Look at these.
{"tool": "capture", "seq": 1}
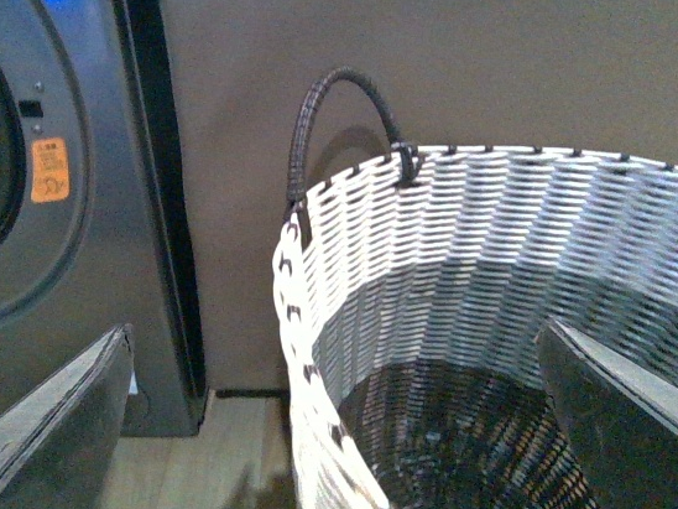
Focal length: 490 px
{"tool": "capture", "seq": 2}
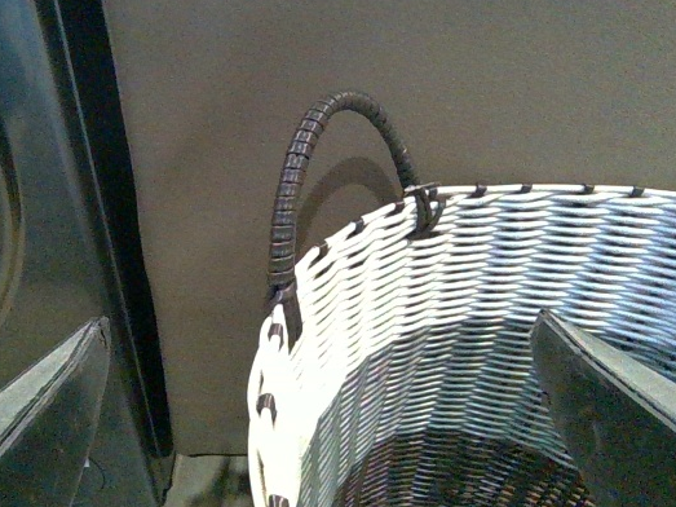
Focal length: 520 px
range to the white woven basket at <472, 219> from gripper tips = 0.29 m
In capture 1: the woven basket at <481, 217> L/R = right
